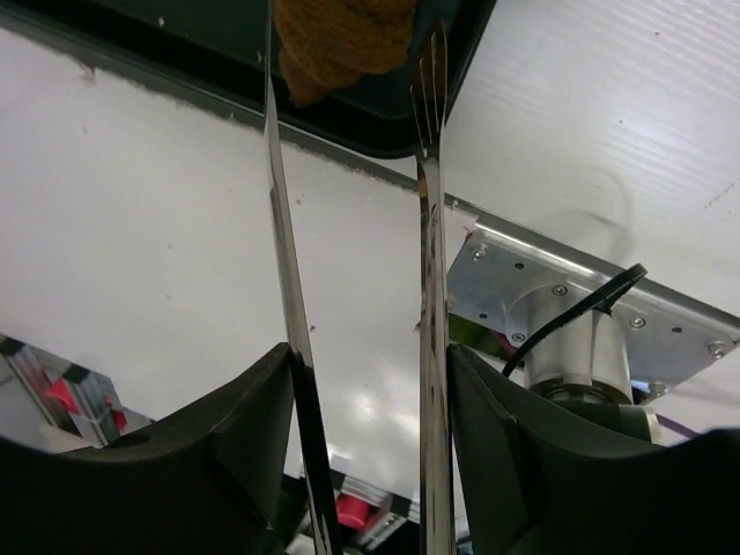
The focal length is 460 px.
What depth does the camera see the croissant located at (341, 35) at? 20.7 cm.
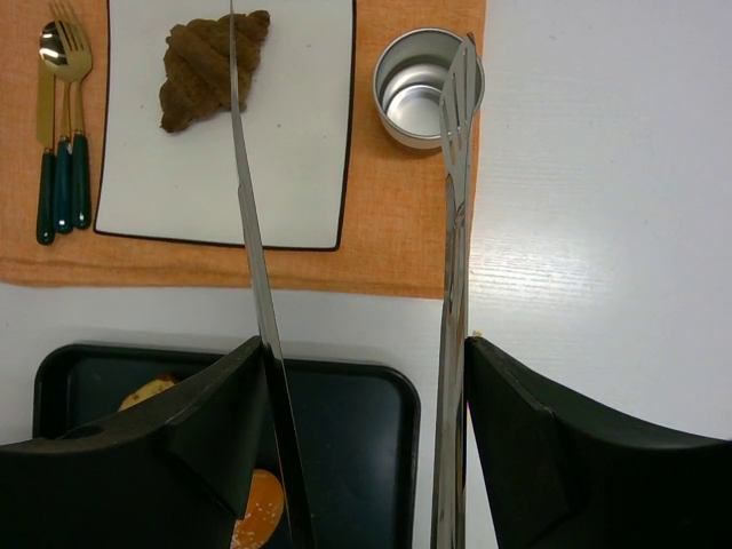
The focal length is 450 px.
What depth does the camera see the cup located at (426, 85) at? 37.5 cm.
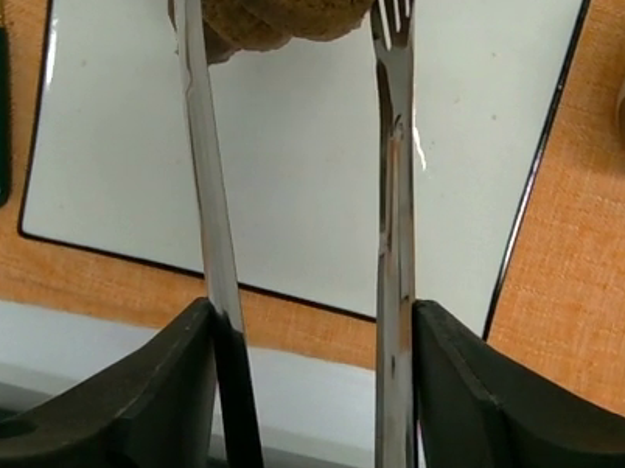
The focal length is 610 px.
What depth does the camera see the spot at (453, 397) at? 10.4 cm.
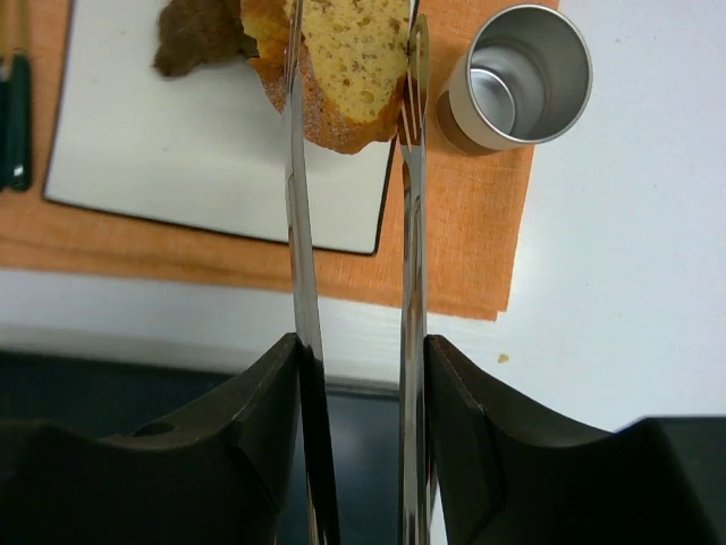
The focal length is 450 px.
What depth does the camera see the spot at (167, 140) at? 29.1 cm.
